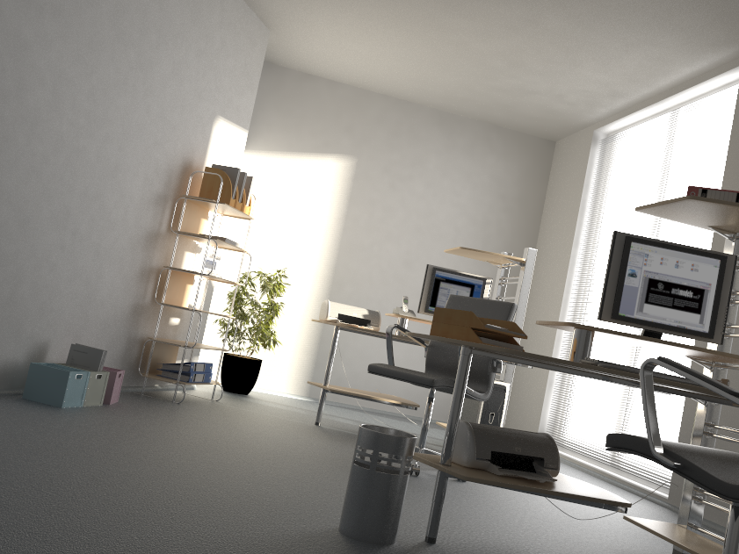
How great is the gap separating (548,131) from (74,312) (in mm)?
4833

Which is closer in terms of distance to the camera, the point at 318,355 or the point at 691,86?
the point at 691,86

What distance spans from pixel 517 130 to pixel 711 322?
488 cm

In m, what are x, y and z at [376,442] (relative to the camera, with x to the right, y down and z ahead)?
(0.02, 0.56, 2.64)

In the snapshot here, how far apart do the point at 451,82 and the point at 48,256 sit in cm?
383

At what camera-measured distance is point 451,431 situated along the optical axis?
2.80m

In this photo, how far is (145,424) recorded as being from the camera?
411 centimetres

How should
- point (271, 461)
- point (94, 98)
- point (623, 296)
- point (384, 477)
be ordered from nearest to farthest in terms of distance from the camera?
point (384, 477)
point (623, 296)
point (271, 461)
point (94, 98)

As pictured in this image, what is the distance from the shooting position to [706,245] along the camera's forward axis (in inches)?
211

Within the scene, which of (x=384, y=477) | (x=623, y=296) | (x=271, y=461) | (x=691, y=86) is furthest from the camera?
(x=691, y=86)

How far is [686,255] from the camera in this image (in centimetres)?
317

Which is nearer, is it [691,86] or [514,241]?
[691,86]

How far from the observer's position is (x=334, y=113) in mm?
7376

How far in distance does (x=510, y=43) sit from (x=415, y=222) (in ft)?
7.34

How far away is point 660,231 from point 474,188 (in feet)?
7.37

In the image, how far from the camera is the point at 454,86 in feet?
22.5

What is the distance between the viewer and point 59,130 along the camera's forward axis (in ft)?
13.9

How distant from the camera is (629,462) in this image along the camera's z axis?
5.67 meters

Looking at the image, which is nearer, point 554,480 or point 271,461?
point 554,480

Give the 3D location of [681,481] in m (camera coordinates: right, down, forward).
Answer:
(1.94, 1.27, 4.79)

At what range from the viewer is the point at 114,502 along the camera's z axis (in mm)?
2499

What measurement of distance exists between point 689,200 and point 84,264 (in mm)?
3355

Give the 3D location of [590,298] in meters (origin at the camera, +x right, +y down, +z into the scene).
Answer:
(1.95, 0.19, 6.83)
